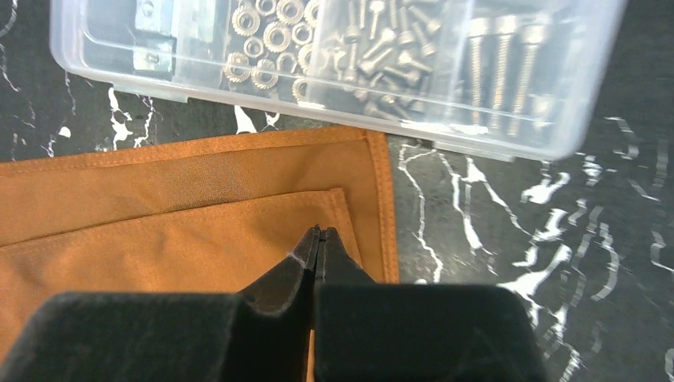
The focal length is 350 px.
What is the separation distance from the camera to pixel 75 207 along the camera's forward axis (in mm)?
186

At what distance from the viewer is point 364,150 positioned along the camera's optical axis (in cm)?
17.1

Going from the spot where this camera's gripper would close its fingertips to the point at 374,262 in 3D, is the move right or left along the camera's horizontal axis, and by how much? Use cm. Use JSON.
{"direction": "right", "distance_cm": 2.7}

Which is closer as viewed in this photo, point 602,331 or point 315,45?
point 315,45

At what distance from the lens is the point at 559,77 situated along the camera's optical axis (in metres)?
0.153

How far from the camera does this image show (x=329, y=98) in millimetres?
163

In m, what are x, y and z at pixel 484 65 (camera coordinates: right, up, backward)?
(0.067, 0.058, -0.155)

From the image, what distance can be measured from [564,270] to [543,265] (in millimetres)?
11

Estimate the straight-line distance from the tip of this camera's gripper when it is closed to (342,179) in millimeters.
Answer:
37

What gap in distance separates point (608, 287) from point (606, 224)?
34mm

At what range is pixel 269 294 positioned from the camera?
0.076 m

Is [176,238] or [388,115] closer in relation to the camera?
[388,115]

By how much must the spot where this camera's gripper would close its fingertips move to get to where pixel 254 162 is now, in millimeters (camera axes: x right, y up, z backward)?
(-34, 34, -26)

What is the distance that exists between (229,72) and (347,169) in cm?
7.4

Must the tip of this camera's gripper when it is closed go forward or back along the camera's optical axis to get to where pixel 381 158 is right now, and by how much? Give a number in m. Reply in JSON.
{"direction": "forward", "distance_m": 0.021}

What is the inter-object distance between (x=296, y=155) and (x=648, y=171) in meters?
0.170

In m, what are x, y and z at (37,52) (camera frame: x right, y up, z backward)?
(-0.152, 0.072, -0.173)

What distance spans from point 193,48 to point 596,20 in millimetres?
182

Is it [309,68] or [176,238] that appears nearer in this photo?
[309,68]

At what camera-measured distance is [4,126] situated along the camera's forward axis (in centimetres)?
18.1

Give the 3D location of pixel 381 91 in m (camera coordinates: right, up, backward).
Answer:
(0.020, 0.048, -0.161)

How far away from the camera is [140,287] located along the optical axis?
0.628 feet

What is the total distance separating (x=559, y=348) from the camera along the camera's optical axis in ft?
0.599

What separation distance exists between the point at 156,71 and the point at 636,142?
23.1cm

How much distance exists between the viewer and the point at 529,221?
0.172 metres
